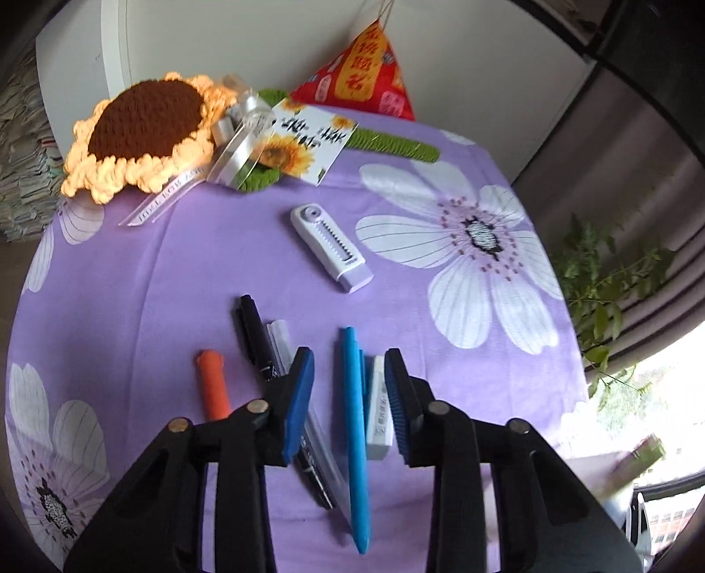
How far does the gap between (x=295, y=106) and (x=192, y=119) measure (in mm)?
107

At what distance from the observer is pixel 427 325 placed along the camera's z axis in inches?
7.34

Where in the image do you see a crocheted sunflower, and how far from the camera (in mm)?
[146, 132], 147 mm

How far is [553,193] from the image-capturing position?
603 millimetres

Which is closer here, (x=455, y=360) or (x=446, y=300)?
(x=455, y=360)

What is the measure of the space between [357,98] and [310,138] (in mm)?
195

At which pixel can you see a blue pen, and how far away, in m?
[355,423], 0.134 m

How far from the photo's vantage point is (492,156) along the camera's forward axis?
0.618 metres

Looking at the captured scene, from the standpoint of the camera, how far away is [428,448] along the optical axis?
72mm

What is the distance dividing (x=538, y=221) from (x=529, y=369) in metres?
0.697

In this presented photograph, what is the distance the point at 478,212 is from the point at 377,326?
0.183 metres

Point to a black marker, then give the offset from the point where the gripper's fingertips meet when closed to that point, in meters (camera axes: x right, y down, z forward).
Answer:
(256, 335), offset (-0.057, -0.007, 0.018)

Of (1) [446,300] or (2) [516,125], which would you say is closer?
(1) [446,300]

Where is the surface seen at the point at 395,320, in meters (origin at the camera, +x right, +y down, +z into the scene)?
(0.029, 0.022, 0.183)

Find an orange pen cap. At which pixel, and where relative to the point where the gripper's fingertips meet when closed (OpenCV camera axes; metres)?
[214, 386], offset (-0.076, 0.019, -0.004)

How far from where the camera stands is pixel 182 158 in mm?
173

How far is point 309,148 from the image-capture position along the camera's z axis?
0.211 m

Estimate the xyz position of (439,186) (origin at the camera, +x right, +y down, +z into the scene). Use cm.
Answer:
(9.2, -11.0, 26.8)

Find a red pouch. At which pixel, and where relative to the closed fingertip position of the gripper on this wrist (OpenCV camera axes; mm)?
[366,75], offset (19, -354, 183)

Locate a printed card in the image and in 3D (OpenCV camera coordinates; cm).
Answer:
[304, 141], at (-4.4, -13.0, 21.3)

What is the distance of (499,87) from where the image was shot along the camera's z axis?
42.4cm

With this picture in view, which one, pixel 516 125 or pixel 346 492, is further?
pixel 516 125

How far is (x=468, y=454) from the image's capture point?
5.6 cm
